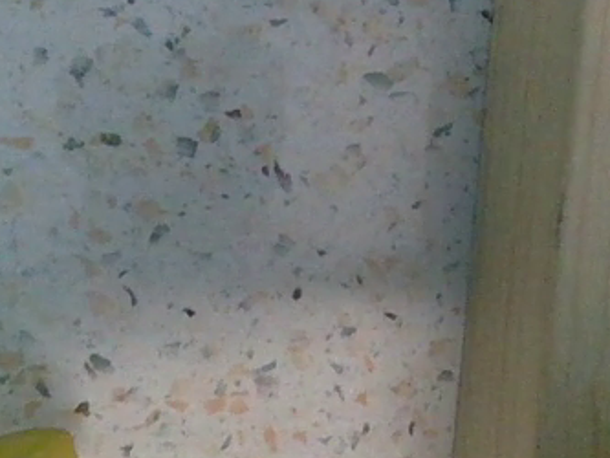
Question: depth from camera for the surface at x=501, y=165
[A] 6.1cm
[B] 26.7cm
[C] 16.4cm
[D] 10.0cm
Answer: D

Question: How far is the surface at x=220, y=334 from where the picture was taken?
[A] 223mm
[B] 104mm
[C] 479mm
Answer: B

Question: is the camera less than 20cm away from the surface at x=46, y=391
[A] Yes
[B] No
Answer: A

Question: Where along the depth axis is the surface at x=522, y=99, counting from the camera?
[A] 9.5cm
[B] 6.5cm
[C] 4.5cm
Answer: A

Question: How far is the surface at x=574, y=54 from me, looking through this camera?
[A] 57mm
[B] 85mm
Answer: B

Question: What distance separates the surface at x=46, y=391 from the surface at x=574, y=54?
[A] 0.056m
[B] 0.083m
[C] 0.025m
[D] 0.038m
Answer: B

